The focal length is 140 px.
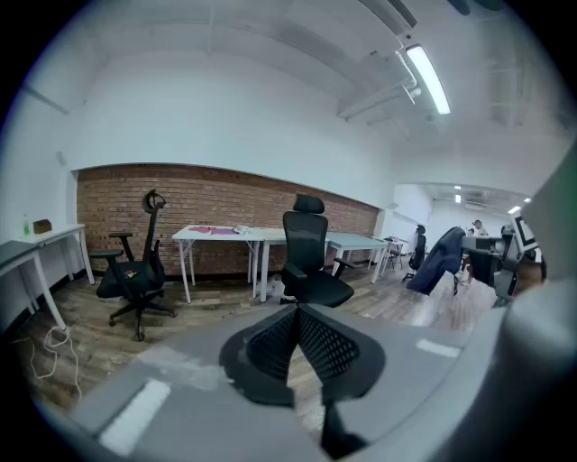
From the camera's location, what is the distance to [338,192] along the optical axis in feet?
6.90

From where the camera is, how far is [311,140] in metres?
1.66

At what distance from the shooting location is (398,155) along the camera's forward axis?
8.058ft

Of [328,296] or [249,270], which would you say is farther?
[249,270]

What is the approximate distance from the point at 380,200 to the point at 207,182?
3263mm

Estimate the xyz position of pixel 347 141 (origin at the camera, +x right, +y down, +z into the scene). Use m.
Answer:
(0.919, -1.642, 1.939)

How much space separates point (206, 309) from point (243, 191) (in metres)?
1.39

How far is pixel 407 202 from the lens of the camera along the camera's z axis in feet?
11.36

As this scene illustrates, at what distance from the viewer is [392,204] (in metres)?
2.71

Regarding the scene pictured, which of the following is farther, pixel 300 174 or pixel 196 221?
pixel 300 174

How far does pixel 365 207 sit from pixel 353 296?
1895mm

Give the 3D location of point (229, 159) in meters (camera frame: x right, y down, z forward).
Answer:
(-0.708, -0.871, 1.305)

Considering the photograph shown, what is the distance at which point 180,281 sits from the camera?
1429 mm

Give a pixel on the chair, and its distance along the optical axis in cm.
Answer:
(311, 263), 129.5 cm

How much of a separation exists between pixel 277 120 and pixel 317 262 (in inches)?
69.89

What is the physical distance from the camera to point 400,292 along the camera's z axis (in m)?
1.87

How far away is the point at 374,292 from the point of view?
1.87m

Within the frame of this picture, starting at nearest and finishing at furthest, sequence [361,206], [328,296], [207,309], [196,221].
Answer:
1. [328,296]
2. [207,309]
3. [196,221]
4. [361,206]
